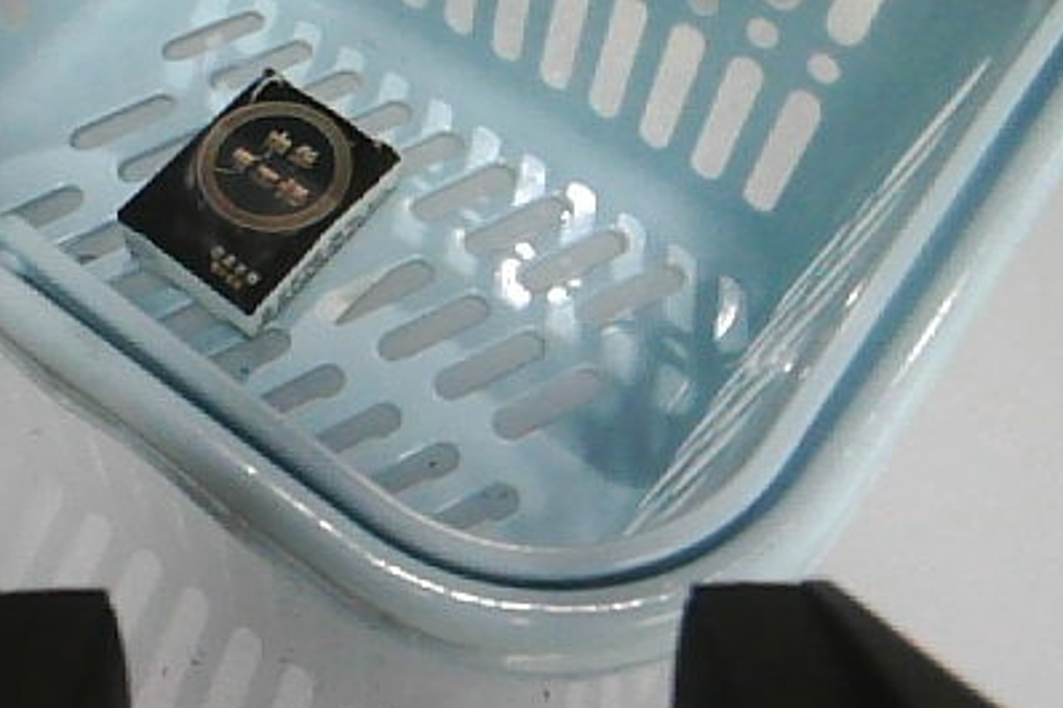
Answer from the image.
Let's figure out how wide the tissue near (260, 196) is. A gripper closing on the tissue near (260, 196) needs an opening of about 7.6 cm.
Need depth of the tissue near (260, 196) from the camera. The camera sees the tissue near (260, 196) at a depth of 41.1 cm.
